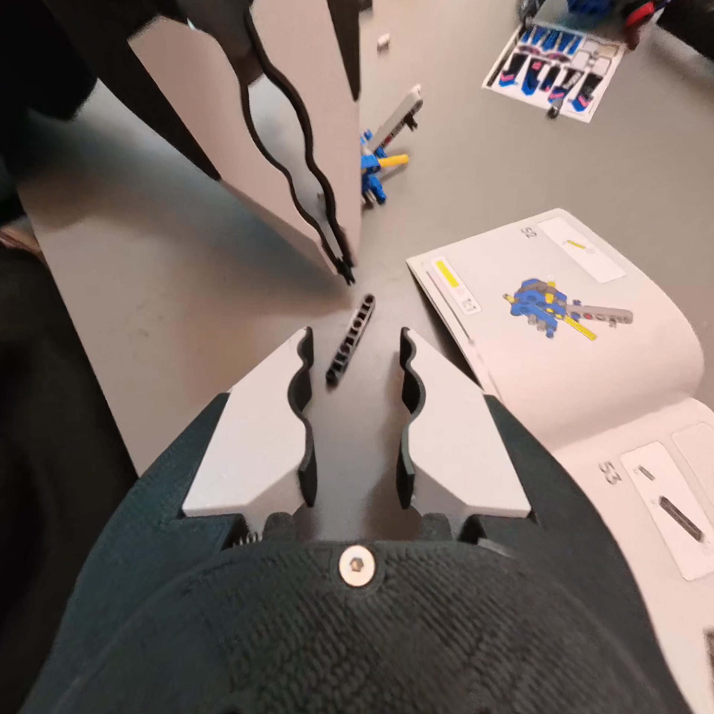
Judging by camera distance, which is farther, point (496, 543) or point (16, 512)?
point (16, 512)

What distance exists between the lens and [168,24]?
9.2cm

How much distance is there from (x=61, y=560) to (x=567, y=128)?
0.403m

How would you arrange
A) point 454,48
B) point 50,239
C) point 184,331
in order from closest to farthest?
point 184,331, point 50,239, point 454,48

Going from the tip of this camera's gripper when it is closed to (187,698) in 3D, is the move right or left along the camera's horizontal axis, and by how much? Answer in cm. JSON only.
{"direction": "left", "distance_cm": 2.1}

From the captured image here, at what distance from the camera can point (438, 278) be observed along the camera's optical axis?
174 mm

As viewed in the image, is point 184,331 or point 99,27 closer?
point 99,27

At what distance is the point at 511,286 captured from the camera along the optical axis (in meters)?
0.163

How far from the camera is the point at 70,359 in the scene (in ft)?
0.646

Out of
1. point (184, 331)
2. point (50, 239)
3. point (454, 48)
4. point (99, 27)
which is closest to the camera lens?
point (99, 27)

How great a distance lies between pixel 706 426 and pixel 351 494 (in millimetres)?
176

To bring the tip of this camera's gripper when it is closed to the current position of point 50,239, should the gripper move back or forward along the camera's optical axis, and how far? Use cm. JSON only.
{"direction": "forward", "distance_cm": 4.8}

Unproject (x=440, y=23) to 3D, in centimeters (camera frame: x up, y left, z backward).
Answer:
(26.7, -6.7, -24.0)

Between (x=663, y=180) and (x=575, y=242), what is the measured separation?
0.280 feet

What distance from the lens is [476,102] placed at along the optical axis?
0.216m

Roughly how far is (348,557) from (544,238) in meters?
0.199

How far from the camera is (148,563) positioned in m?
0.053

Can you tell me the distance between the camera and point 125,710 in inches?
1.44

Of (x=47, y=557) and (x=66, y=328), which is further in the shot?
(x=66, y=328)

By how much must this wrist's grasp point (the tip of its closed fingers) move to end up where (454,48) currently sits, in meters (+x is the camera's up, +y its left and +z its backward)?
(0.224, -0.075, -0.079)

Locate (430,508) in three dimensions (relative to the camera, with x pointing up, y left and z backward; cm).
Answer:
(-3.6, -1.7, -7.0)

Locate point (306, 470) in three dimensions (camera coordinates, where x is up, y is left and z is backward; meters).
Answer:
(-0.027, 0.012, -0.072)

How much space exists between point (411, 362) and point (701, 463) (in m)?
0.155

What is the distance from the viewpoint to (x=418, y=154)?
0.678 ft

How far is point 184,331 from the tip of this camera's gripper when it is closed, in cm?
10.6

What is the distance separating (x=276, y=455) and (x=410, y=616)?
0.138 feet

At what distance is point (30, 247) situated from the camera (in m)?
0.244
